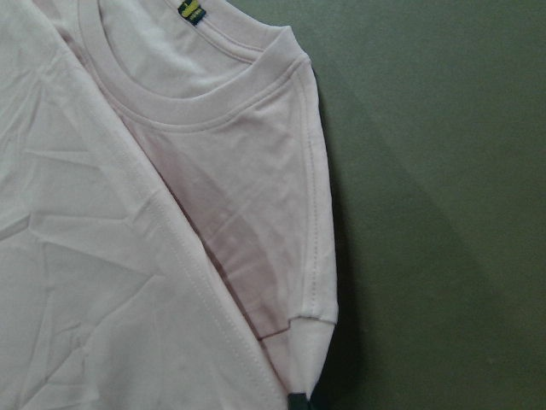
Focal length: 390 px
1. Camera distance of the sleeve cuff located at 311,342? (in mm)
177 millimeters
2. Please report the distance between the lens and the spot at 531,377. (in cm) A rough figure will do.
18 centimeters
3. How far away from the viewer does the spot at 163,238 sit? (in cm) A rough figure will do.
23 centimeters
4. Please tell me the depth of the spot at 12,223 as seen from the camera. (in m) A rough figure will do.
0.27 meters
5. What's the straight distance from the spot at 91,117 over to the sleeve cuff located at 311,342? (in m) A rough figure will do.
0.20 meters
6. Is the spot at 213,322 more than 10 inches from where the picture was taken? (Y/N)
N
